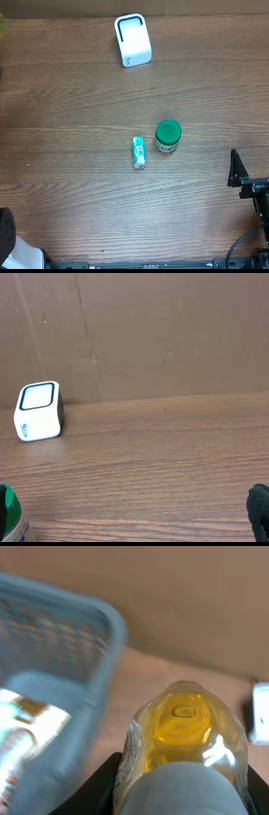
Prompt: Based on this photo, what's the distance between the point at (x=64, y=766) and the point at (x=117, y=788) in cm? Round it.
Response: Approximately 22 centimeters

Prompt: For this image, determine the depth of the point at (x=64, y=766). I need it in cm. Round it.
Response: Approximately 29 centimeters

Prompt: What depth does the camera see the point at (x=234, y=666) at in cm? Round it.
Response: Approximately 64 centimeters

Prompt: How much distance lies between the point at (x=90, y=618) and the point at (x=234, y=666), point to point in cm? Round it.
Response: Approximately 42 centimeters

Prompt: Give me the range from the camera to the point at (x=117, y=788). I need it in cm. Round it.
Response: Approximately 8 centimeters

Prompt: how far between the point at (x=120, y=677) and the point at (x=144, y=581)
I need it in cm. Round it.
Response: Approximately 26 centimeters

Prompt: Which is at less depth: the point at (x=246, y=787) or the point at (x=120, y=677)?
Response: The point at (x=246, y=787)

